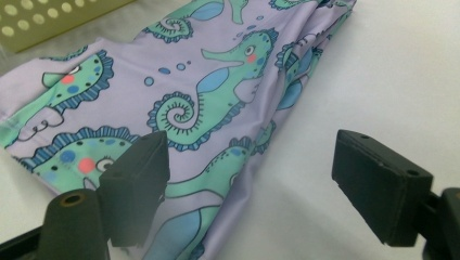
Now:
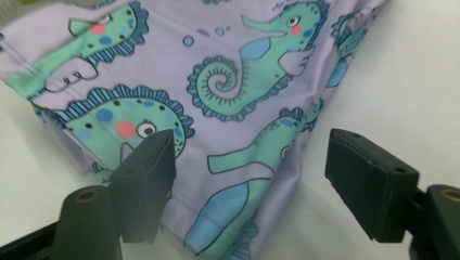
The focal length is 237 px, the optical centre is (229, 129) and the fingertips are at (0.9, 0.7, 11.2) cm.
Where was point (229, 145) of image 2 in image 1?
[184, 173]
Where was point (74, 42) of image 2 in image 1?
[46, 93]
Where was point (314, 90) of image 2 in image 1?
[260, 118]
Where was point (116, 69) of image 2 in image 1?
[81, 114]
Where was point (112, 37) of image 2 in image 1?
[79, 85]
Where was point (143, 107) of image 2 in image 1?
[105, 145]
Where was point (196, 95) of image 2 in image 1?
[156, 128]
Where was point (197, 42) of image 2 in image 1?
[157, 81]
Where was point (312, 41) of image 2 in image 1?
[263, 69]
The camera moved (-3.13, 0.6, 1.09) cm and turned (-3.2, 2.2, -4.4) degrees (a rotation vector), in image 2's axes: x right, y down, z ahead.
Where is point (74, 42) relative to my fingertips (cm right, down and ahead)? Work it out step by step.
Same point in image 1: (46, 93)
Lens distortion: small
Corrected for the turn = (46, 93) rotated by (3.2, -2.2, 4.4) degrees = (33, 63)
Disparity in x = 33 − 74 = -41 px
Pixels from centre = 33 − 229 = -196 px
Depth = (focal length × move right − pixels from centre × move ahead) ÷ disparity = (237 × (-3.13) − (-196) × 1.09) ÷ (-41) = (-741.81 − (-213.64)) ÷ (-41) = -528.17 ÷ (-41) = 12.9 cm
Right of the camera ≈ -8.6 cm
Down from the camera ≈ -4.8 cm
Offset = (right, down, depth) − fingertips = (-8.6, -4.8, 12.9) − (0.9, 0.7, 11.2) = (-9.5, -5.5, 1.7) cm
Would closing now pinch that exact spot? no
